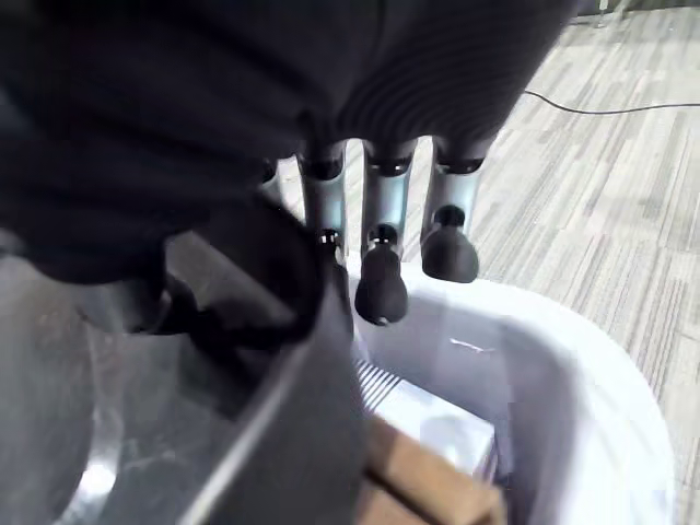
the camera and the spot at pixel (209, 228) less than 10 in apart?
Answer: Yep.
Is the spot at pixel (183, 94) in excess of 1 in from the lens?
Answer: Yep.
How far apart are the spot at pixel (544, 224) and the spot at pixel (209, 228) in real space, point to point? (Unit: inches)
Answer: Approximately 34.2 in.
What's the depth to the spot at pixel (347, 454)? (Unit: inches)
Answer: Approximately 4.3 in.
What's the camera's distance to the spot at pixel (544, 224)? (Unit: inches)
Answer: Approximately 31.3 in.
